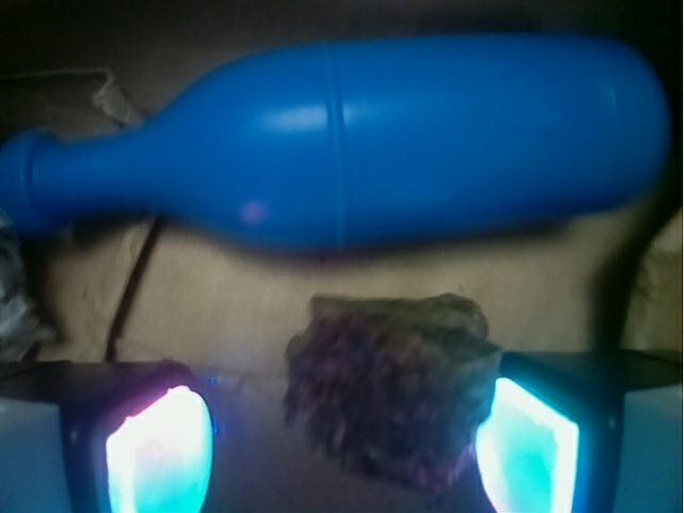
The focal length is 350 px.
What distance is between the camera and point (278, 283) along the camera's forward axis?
76mm

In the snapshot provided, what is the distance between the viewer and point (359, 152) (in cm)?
5.1

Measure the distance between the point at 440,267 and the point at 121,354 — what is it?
0.071 metres

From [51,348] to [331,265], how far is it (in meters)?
0.062

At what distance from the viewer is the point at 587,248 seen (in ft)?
0.264

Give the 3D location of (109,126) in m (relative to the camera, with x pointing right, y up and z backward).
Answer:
(-0.047, 0.029, -0.074)

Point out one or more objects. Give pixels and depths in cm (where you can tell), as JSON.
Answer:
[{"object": "rock", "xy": [391, 389]}, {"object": "blue plastic bottle", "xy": [353, 139], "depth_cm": 5.0}]

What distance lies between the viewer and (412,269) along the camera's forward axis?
7.8 centimetres

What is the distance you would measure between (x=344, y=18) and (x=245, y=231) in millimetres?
55

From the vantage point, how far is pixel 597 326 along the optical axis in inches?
3.09

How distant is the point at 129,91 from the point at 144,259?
0.039m

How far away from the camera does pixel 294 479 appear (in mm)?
72

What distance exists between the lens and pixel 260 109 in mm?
51

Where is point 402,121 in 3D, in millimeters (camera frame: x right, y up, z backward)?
(11, 20, -50)

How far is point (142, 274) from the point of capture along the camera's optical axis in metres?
0.074
